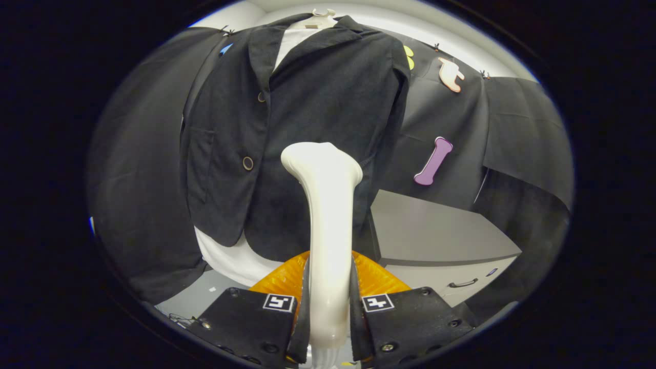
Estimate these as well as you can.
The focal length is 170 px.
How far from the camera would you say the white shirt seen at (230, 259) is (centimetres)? 28.4 cm.
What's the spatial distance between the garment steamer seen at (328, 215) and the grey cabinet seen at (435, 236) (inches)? 9.6 in.
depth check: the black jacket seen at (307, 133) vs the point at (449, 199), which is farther The point at (449, 199).
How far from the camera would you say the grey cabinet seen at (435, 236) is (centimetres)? 25.0 cm.
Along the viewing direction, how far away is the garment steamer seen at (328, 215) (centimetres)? 12.5 cm.
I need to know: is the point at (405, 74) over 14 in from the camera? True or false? False.
